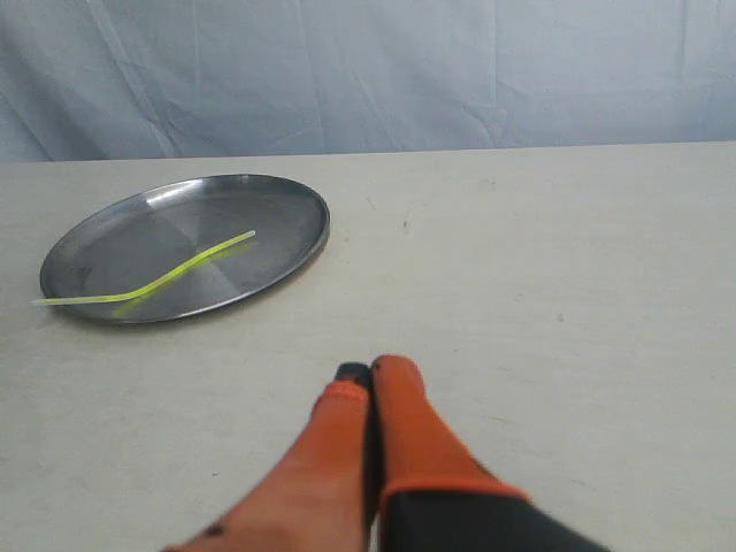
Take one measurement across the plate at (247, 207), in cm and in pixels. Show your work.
True size ≈ 26.3 cm
Opposite edges: (39, 286), (329, 213)
Apparent size = sqrt((329 - 39)^2 + (286 - 213)^2) = 299 px
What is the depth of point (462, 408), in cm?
35.3
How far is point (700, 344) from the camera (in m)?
0.383
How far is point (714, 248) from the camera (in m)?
0.474
